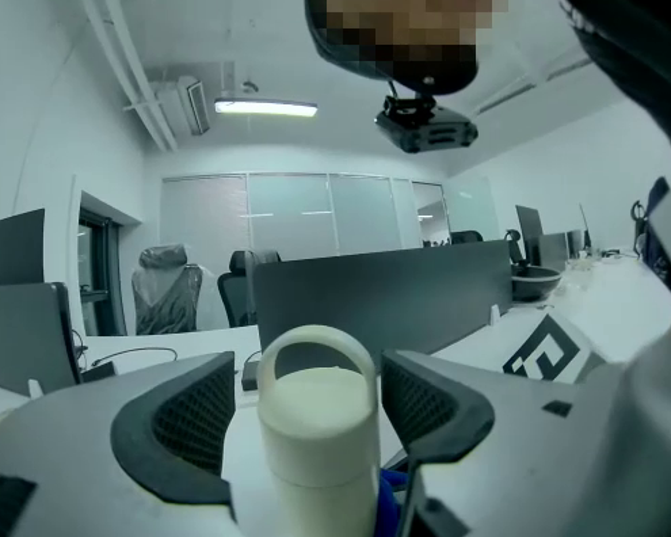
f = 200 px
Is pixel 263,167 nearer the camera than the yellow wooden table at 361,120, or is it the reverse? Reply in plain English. I'd need a view that shows the yellow wooden table, and this one doesn't.
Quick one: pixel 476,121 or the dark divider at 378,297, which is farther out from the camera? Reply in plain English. The farther one is pixel 476,121.
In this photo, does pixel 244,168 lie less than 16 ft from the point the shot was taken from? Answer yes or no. yes
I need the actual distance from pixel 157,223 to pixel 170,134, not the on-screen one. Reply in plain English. 3.7 ft or so.
